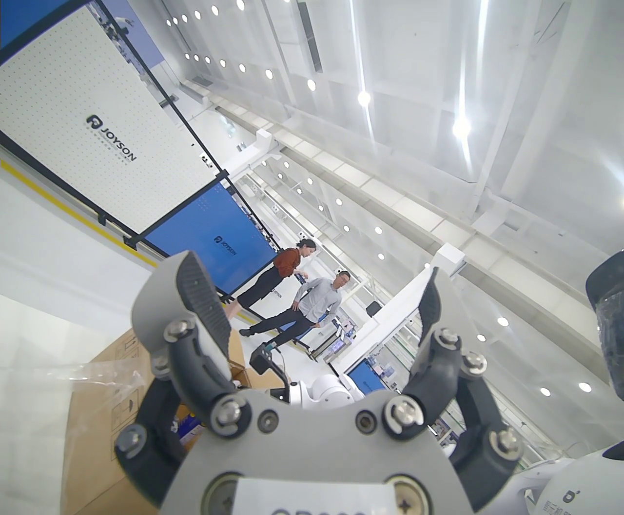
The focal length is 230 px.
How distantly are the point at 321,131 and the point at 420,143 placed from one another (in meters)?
3.92

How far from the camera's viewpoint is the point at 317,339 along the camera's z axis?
22.305 feet

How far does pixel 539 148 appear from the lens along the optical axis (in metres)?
4.95

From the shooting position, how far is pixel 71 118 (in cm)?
146.6

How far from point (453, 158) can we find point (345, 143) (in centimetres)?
386.4

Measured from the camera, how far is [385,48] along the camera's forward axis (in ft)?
19.28

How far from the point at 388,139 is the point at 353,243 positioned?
13.437 feet

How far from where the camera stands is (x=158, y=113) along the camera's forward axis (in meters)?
1.75

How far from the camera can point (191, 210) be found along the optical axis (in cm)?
239.5

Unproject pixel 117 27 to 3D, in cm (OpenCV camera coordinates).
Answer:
(-131.6, -151.2, 134.6)

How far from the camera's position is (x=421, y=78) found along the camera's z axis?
5.88 m

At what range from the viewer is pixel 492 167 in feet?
20.20

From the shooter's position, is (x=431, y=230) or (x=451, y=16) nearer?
(x=451, y=16)

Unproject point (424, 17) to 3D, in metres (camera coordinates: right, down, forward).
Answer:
(2.428, -5.472, 4.849)

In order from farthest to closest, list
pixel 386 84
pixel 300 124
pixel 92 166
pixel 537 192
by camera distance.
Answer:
pixel 300 124 > pixel 386 84 > pixel 537 192 > pixel 92 166

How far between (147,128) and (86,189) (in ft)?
2.30

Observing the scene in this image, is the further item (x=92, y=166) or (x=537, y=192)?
(x=537, y=192)

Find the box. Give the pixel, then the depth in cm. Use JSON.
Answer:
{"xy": [107, 405], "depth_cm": 31.7}
